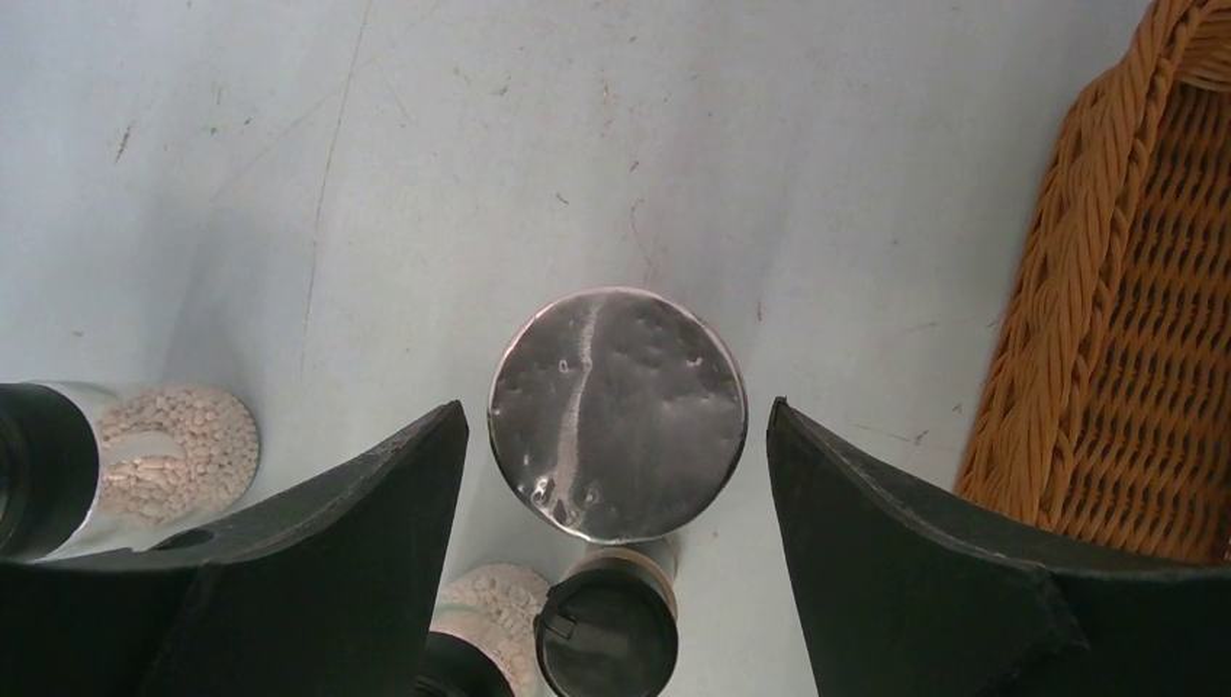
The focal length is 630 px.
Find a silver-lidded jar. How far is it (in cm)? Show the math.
Location: (617, 402)
Opposite edges: (509, 343), (722, 485)
Size in pixels = sqrt((722 - 509)**2 + (485 - 343)**2) = 256 px
Actual size ~ 5.6 cm
Distance = focal length * actual size / size in pixels = 630 * 5.6 / 256 = 13.8 cm
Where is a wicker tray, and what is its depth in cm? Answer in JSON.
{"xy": [1101, 439], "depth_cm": 25.5}
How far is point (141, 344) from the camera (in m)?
0.309
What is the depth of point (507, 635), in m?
0.246
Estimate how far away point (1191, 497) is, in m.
0.252
